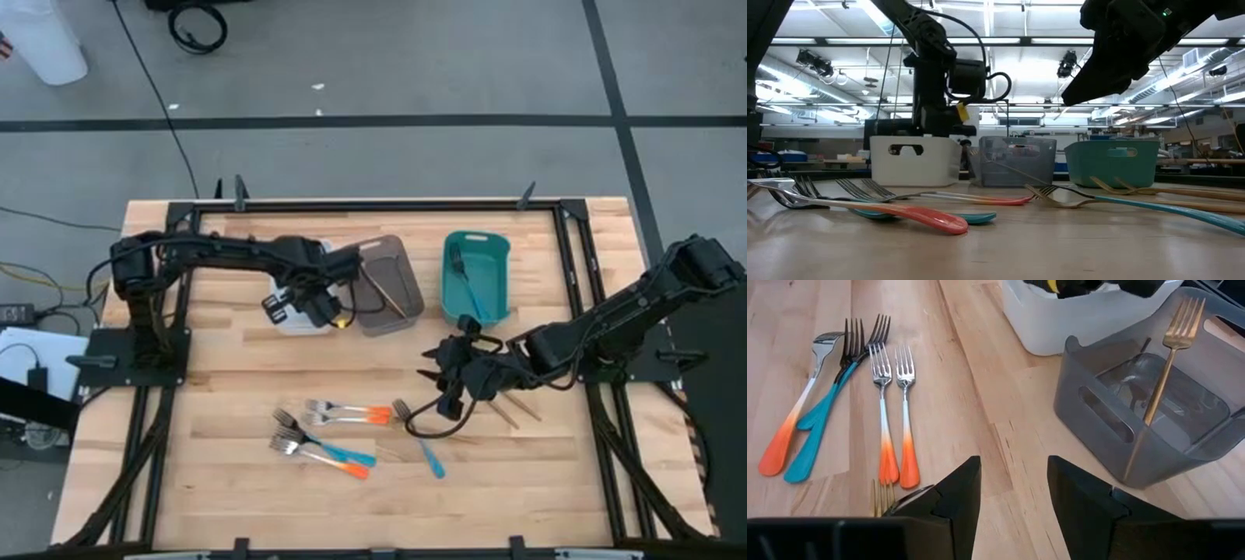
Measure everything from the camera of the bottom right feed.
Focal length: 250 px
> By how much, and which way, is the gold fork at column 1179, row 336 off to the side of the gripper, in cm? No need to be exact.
18 centimeters right
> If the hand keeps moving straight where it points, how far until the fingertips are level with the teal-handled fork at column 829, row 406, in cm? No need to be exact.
16 centimeters
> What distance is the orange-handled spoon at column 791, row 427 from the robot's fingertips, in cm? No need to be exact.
25 centimeters
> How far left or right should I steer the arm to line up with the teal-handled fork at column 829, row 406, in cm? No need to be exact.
18 centimeters left
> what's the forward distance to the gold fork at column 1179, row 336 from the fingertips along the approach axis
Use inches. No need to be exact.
7 inches
